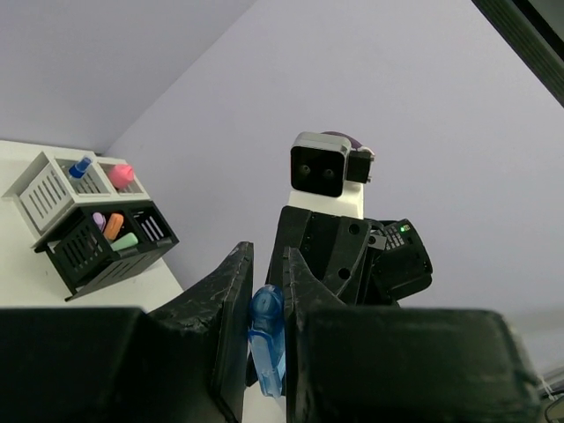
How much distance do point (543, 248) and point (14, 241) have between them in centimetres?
95.0

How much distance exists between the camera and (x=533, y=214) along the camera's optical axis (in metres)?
0.659

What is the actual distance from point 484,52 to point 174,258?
2.702ft

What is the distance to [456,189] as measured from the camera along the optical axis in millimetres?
695

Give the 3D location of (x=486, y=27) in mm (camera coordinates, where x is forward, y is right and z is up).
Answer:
(654, 391, 357)

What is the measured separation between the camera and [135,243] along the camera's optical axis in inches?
24.11

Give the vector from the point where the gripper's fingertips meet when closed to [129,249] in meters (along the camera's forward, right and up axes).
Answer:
(0.434, -0.251, -0.043)

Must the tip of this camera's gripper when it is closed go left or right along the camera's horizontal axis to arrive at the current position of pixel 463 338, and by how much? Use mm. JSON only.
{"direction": "right", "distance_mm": 23}

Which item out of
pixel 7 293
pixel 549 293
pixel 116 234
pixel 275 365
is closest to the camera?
pixel 275 365

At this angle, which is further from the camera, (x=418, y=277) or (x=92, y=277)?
(x=92, y=277)

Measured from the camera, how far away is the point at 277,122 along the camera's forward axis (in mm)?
789

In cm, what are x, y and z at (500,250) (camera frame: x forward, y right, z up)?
(68.2, 43.3, -7.2)

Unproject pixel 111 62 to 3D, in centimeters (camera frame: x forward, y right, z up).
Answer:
(68.3, -34.0, 30.4)

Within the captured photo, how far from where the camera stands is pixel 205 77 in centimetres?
82.9

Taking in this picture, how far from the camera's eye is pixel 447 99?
684mm

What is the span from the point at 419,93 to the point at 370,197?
232 millimetres

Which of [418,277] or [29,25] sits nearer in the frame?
[418,277]

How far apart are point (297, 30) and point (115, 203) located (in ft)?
1.727

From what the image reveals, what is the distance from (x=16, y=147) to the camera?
0.685 meters

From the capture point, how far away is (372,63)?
0.719 m

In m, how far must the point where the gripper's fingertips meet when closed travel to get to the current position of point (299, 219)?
0.096

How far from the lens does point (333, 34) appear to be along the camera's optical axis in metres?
0.736

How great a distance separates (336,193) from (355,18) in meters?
0.615

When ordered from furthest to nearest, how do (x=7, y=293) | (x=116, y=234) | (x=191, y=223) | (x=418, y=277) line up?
1. (x=191, y=223)
2. (x=116, y=234)
3. (x=7, y=293)
4. (x=418, y=277)

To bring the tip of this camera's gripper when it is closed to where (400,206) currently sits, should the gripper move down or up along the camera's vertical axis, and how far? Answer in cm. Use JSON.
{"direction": "up", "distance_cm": 3.3}

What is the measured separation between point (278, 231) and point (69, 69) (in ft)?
2.058
